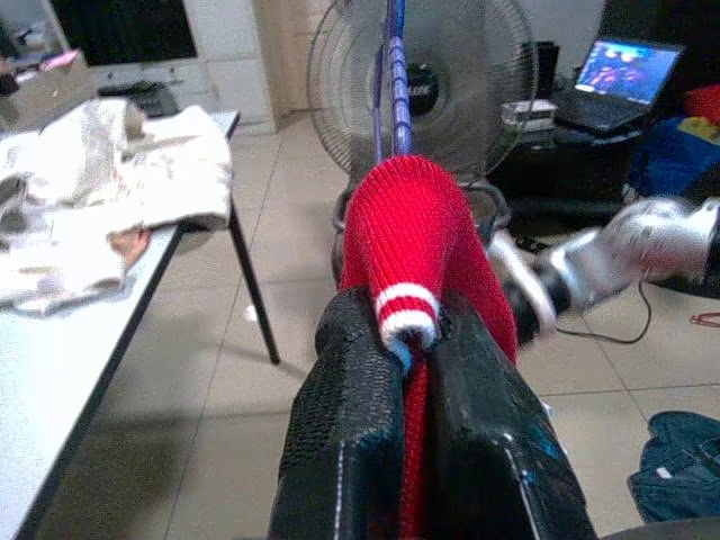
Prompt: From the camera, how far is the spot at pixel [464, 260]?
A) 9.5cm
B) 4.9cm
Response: A) 9.5cm

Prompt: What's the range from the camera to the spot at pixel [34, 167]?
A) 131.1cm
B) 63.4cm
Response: B) 63.4cm

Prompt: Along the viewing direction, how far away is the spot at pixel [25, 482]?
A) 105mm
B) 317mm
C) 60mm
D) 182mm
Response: B) 317mm

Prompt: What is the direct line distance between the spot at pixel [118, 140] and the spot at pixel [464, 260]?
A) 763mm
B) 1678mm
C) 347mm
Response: A) 763mm

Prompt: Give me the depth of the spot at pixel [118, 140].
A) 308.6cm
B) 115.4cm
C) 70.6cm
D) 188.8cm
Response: C) 70.6cm

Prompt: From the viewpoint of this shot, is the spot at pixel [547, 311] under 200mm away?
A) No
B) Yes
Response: A) No

